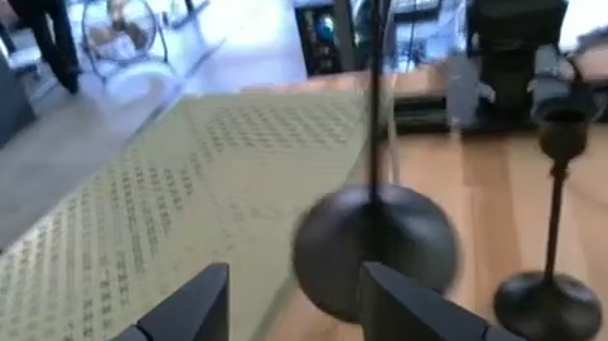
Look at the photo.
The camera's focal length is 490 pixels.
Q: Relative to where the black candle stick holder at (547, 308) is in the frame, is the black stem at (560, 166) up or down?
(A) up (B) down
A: A
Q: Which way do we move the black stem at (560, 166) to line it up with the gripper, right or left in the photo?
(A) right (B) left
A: B
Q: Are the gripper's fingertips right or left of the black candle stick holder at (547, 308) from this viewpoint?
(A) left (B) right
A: A
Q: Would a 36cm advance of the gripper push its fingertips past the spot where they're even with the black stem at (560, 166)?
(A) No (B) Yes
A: B
